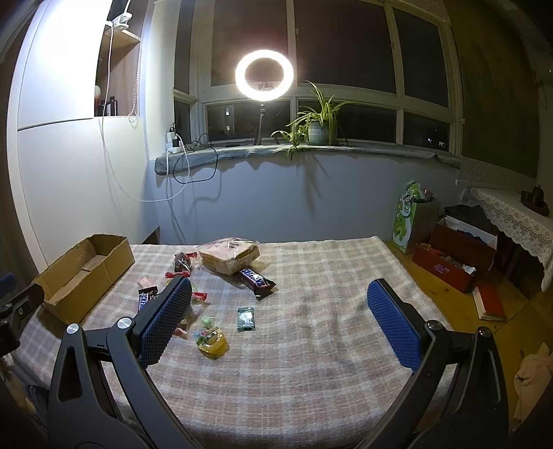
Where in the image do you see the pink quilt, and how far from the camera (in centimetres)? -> not in view
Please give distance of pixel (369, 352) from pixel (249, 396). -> 15.7 centimeters
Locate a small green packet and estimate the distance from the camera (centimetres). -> (246, 318), 28.7 centimeters
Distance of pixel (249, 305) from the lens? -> 31.8 centimeters
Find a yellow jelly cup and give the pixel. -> (212, 342)
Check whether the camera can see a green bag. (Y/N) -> Y
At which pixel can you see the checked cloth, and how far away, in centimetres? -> (311, 363), 21.3 centimeters
